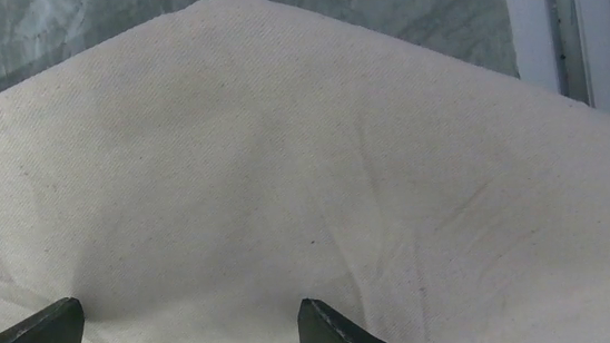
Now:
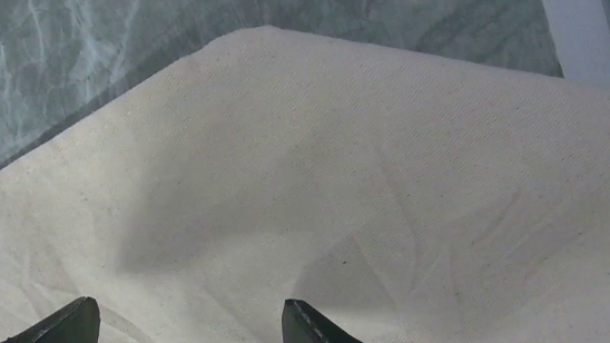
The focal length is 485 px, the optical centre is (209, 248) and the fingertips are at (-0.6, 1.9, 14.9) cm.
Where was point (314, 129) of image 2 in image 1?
[299, 106]
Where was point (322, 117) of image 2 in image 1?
[305, 96]
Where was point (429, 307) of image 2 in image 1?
[394, 301]
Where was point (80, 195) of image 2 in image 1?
[20, 168]
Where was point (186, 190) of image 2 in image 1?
[149, 166]
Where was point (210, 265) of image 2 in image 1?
[171, 250]
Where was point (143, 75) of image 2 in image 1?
[106, 37]
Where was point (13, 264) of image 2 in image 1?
out of view
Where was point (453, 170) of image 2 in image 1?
[427, 160]
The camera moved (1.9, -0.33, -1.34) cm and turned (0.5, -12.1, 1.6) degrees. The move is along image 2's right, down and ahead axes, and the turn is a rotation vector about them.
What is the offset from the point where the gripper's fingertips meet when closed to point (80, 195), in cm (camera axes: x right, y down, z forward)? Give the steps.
In image 1: (20, 168)
Lens distortion: small
With the camera's turn undone = (20, 168) rotated by (-0.5, 12.1, -1.6) degrees = (129, 180)
Parallax in x = 129 - 80 = 49 px
Pixels from centre = 129 - 209 = -80 px
Depth = (focal length * move right - pixels from centre * move ahead) / parallax = (485 * 1.9 - (-80) * (-1.34)) / 49 = (921.5 - 107.2) / 49 = 814.3 / 49 = 16.6 cm
Right of the camera = (x - centre x) * depth / focal length = (80 - 209) * 16.6 / 485 = -4.4 cm
Down from the camera = (y - centre y) * depth / focal length = (195 - 248) * 16.6 / 485 = -1.8 cm
From the fingertips = (right, down, depth) - fingertips = (-4.4, -1.8, 16.6) - (-0.6, 1.9, 14.9) = (-3.8, -3.7, 1.7) cm
Between the fingers? no
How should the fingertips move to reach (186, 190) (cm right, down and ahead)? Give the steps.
In image 1: (149, 166)
Lens distortion: small
With the camera's turn undone = (149, 166) rotated by (-0.5, 12.1, -1.6) degrees = (250, 171)
Parallax in x = 250 - 186 = 64 px
Pixels from centre = 250 - 209 = 41 px
Depth = (focal length * move right - pixels from centre * move ahead) / parallax = (485 * 1.9 - 41 * (-1.34)) / 64 = (921.5 - (-54.94)) / 64 = 976.44 / 64 = 15.3 cm
Right of the camera = (x - centre x) * depth / focal length = (186 - 209) * 15.3 / 485 = -0.7 cm
Down from the camera = (y - centre y) * depth / focal length = (190 - 248) * 15.3 / 485 = -1.8 cm
From the fingertips = (right, down, depth) - fingertips = (-0.7, -1.8, 15.3) - (-0.6, 1.9, 14.9) = (-0.1, -3.7, 0.4) cm
Between the fingers? no
